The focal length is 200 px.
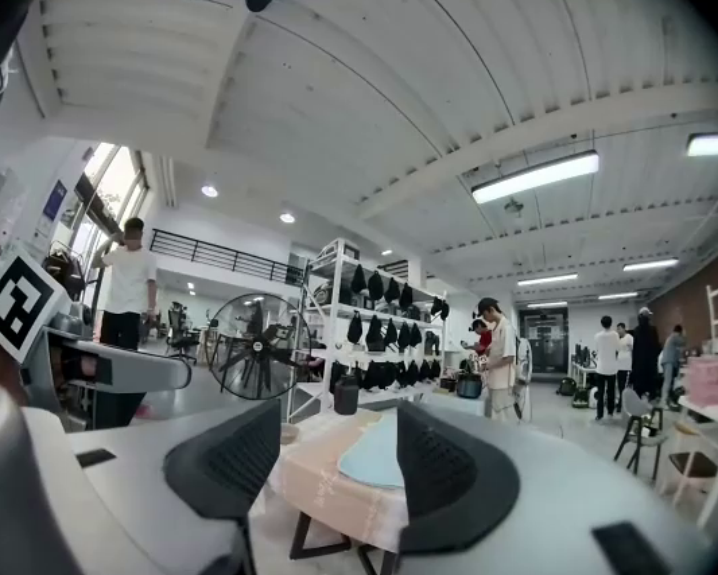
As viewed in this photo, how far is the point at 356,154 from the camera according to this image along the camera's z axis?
1.857 m

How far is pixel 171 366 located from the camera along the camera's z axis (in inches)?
4.85

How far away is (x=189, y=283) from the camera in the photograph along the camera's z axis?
4.757 meters

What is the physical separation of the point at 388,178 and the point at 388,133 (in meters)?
0.592

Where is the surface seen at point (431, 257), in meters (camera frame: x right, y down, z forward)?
(1.415, -0.580, 3.883)

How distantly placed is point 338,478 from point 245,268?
265.03 inches

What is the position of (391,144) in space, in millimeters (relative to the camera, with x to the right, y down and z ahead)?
(331, -1351, 1728)

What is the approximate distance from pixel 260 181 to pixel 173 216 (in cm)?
556.5

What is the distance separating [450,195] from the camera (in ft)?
7.645

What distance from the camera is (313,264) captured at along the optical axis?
6.737 feet

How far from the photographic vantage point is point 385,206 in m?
2.322

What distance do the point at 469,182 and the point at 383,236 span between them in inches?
52.73

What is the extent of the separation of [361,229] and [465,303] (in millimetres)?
4685

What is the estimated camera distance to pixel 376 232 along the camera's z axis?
2858 millimetres

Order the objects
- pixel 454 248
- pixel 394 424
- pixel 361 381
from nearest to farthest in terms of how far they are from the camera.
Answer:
pixel 394 424 < pixel 361 381 < pixel 454 248

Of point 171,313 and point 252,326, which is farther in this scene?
point 171,313

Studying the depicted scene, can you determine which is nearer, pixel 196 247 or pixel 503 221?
pixel 503 221

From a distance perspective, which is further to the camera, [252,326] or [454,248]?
[454,248]

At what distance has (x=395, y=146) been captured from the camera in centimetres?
174.1

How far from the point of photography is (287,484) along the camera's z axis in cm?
48.9

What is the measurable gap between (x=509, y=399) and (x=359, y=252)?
6.856 ft

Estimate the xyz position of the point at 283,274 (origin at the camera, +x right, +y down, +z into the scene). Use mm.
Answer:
(-2591, -488, 6681)

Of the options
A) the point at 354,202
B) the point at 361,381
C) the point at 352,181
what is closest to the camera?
the point at 361,381
